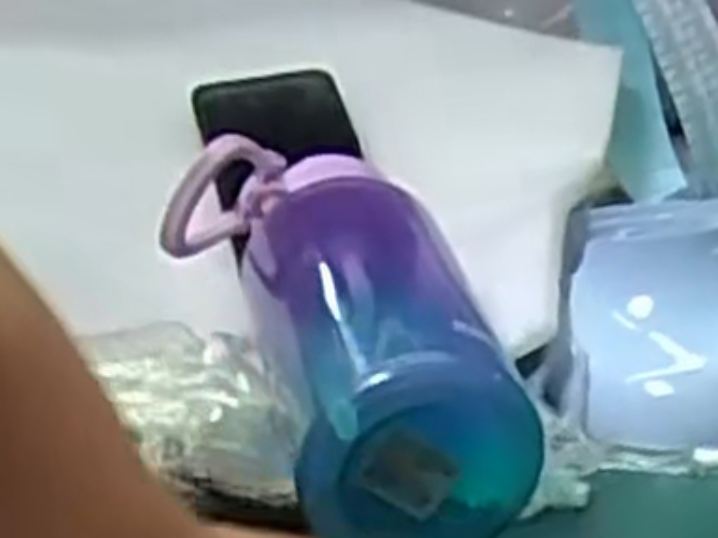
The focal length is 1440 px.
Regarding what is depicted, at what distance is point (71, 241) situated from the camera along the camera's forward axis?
0.94 m

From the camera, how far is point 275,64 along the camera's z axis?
793 millimetres

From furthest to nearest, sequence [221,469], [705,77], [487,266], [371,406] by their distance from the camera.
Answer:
[705,77] > [487,266] > [221,469] > [371,406]

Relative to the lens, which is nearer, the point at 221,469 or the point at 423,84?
the point at 221,469

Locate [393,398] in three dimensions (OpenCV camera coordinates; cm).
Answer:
(1.1, 4.3, 47.2)

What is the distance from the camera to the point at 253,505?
544 mm

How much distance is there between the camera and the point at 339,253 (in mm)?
623

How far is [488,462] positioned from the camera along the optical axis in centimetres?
49.2

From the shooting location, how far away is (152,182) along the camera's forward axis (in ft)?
2.96

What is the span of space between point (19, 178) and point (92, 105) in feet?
0.26

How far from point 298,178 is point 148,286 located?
335 mm

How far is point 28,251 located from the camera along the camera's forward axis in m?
0.93

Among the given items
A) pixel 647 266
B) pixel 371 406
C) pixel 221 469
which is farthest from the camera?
pixel 647 266

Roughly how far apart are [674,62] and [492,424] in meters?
0.43

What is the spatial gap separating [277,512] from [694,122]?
44.2cm

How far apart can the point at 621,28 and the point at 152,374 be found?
16.19 inches

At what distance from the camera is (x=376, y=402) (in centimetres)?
47.2

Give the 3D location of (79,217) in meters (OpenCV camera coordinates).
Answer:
(-0.174, -0.031, 0.922)

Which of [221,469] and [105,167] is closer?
[221,469]

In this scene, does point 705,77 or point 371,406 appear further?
point 705,77

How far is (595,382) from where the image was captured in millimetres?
612

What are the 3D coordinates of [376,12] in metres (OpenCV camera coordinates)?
(0.011, -0.153, 0.871)

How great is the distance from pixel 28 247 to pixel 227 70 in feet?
0.74
